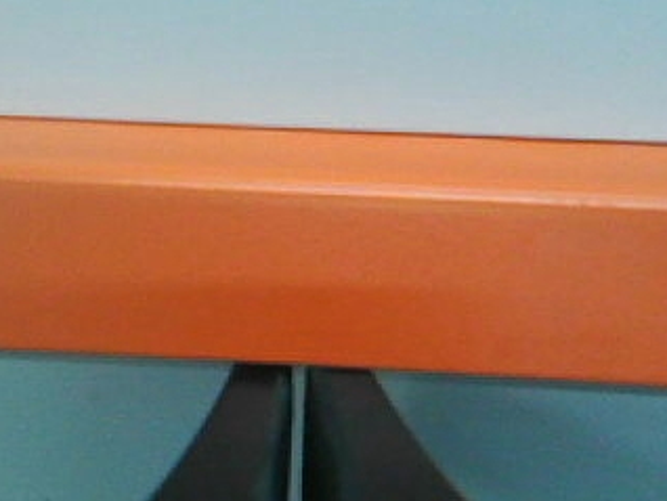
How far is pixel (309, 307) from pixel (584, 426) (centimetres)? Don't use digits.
Six centimetres
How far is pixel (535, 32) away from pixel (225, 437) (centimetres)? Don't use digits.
Six centimetres
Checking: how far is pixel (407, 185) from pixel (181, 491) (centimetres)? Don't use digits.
Five centimetres
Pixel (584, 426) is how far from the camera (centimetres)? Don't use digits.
Sixteen centimetres
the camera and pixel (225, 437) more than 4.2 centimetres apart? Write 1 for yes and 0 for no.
1
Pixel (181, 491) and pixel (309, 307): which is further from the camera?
Pixel (309, 307)
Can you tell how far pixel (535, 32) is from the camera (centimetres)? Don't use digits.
Thirteen centimetres
